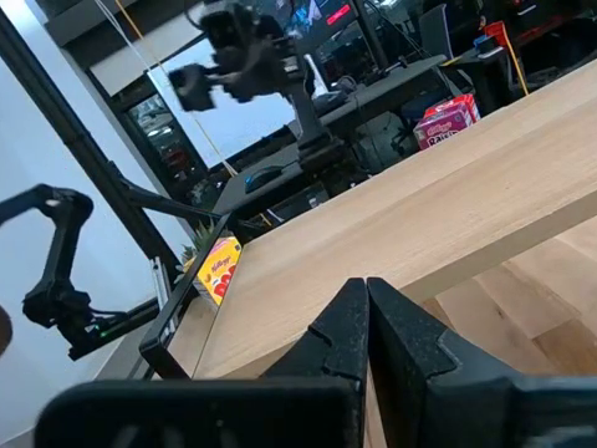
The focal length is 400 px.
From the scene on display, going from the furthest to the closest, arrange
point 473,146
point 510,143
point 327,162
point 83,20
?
point 83,20 → point 327,162 → point 473,146 → point 510,143

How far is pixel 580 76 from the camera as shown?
0.986 ft

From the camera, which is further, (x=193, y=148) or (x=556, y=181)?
(x=193, y=148)

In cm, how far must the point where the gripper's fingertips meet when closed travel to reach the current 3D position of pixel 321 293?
10.7

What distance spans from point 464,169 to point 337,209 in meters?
0.106

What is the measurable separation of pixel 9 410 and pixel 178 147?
2.168 metres

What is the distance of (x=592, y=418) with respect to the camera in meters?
0.033

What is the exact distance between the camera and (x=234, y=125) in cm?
331.6

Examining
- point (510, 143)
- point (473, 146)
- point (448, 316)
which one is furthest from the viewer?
point (448, 316)

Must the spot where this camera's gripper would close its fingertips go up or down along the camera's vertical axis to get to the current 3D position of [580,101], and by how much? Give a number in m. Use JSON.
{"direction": "up", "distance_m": 0.101}

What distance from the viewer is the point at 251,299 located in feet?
0.832

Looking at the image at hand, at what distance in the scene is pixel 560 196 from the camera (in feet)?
0.567

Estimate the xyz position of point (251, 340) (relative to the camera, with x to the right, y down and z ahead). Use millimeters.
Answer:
(-23, 59, 208)

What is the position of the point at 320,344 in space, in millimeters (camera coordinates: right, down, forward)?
(4, 20, 68)

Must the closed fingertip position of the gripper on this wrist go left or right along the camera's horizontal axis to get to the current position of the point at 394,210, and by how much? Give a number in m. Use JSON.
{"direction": "right", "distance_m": 0.043}

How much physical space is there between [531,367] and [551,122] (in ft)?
0.556

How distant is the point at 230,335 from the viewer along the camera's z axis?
8.86 inches

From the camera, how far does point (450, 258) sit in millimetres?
177

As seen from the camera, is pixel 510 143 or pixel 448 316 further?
pixel 448 316

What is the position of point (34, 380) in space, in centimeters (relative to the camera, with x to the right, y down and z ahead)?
(-102.5, 60.8, 165.0)

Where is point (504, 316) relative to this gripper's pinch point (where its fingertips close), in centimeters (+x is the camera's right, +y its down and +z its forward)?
(15.6, 6.0, 22.2)

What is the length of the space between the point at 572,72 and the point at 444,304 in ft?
0.764

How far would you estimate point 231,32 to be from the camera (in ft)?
1.750

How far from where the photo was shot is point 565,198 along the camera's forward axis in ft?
0.554

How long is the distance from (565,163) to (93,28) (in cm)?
382.6

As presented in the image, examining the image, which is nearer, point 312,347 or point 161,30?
point 312,347
